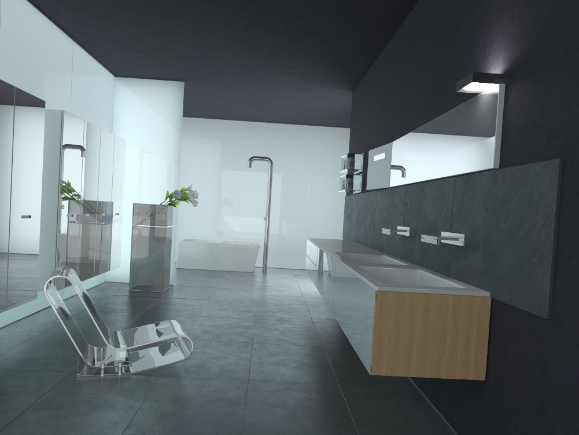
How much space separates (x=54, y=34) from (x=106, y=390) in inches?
195

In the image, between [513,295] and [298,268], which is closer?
[513,295]

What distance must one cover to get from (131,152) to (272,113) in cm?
392

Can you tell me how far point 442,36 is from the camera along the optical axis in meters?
4.56

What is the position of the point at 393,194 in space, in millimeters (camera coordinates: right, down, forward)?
(1191, -264, 5879)

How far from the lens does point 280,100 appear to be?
420 inches

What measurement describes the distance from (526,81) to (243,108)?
927 cm

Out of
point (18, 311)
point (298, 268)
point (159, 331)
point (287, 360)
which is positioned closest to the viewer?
point (159, 331)

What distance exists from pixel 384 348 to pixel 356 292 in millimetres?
690

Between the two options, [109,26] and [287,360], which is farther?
[109,26]

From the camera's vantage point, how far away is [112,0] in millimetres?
5889

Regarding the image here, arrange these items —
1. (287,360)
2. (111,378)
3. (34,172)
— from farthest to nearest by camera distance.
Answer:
(34,172) → (287,360) → (111,378)

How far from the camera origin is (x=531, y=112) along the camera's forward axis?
289 centimetres

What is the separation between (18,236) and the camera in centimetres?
525

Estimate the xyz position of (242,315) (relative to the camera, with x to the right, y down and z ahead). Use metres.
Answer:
(-0.67, 1.39, 7.26)

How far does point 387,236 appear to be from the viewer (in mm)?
6027

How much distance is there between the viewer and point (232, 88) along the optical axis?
9897 millimetres

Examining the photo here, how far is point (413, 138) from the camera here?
5.12 meters

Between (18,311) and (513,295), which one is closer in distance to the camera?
(513,295)

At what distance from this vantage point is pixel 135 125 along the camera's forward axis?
946cm

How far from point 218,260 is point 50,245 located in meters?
6.10

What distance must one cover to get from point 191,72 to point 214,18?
2.73 metres

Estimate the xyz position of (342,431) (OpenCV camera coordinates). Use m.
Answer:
(0.37, 1.50, 3.57)
